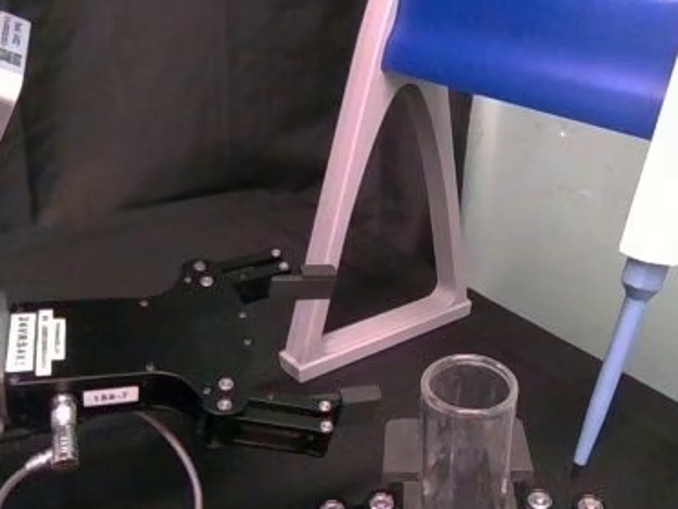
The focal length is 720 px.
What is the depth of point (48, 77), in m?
0.65
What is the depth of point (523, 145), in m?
0.92
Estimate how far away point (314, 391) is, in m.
0.48
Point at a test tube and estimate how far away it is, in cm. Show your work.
Position in the image: (467, 389)
Edges: (421, 471), (509, 471)
Size in pixels = 509 − 421 = 88 px
Real size ≈ 1.6 cm
Depth = focal length × real size / size in pixels = 720 × 1.6 / 88 = 13.1 cm
